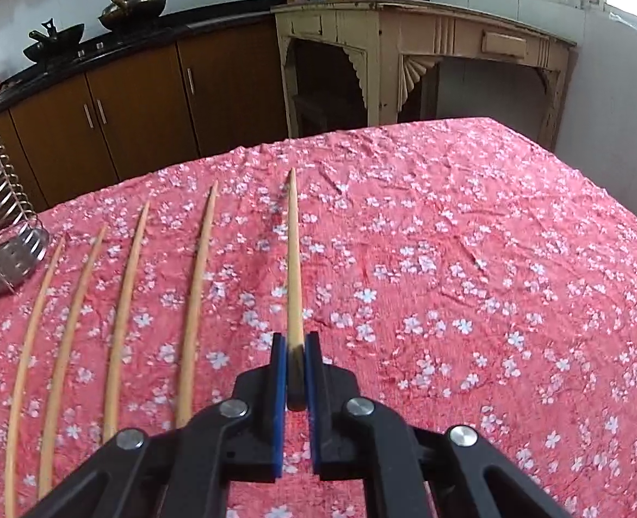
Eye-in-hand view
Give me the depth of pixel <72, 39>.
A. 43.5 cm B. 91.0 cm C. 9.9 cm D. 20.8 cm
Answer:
B.
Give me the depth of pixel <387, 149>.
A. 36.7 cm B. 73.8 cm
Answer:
A.
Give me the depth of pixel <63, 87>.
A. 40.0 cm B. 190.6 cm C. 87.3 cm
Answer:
C.
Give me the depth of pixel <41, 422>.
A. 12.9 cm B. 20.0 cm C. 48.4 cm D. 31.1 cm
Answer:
A.
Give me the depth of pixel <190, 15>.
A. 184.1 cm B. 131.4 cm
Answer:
B.
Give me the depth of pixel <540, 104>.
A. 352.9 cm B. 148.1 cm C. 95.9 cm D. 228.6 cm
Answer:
C.
